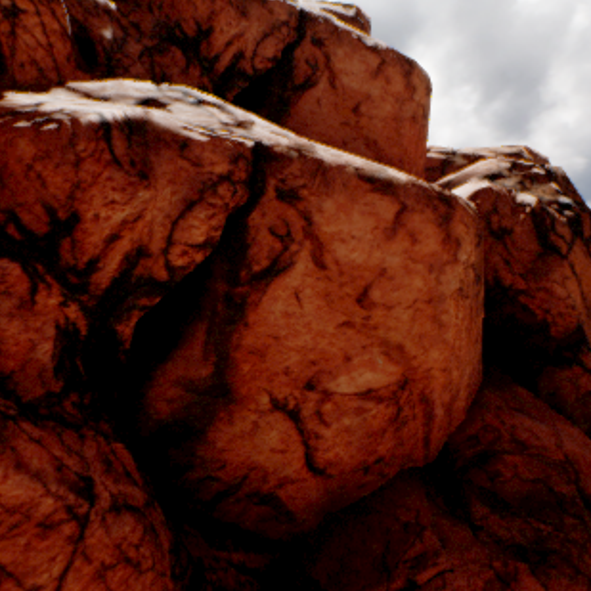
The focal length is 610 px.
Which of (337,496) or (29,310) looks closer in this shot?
(29,310)

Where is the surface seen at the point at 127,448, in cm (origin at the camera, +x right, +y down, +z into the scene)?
(-383, 351, 1373)

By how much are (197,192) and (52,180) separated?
3.48 metres

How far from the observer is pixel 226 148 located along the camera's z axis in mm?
16370

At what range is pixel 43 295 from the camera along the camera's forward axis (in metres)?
13.6

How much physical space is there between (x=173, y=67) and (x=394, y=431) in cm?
1768

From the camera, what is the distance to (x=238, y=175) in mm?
16443

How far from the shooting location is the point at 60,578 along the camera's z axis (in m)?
11.2

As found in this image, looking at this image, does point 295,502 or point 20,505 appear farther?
point 295,502

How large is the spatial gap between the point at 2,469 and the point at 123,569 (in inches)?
122

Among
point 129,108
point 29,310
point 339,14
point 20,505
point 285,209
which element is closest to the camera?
point 20,505

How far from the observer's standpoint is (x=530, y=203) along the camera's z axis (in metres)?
27.0

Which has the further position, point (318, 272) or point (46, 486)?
point (318, 272)

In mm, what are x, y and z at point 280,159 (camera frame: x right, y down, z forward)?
(-430, -3801, 17714)

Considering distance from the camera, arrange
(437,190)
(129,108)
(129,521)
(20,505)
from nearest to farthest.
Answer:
(20,505), (129,521), (129,108), (437,190)

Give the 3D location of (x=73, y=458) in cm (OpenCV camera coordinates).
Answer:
(-460, 340, 1249)

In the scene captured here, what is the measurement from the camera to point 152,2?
26.9 metres

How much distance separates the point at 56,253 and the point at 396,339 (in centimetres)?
953

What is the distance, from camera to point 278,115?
97.4 ft

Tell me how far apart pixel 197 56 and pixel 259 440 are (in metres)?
17.7

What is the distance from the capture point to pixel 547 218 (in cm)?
2718

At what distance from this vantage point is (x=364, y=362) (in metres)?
17.5

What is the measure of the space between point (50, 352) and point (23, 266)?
201 cm
